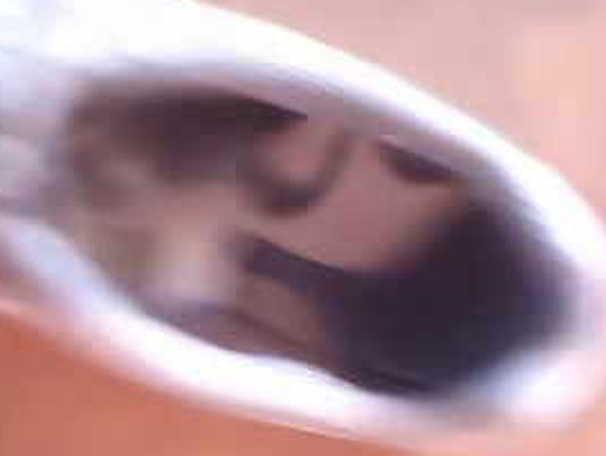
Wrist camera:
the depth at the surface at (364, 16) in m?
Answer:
0.302 meters
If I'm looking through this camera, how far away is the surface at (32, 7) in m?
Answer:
0.300 meters
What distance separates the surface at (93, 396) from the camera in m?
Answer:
0.296 meters
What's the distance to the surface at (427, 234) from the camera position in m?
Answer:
0.299 meters
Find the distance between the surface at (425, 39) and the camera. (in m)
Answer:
0.302 meters
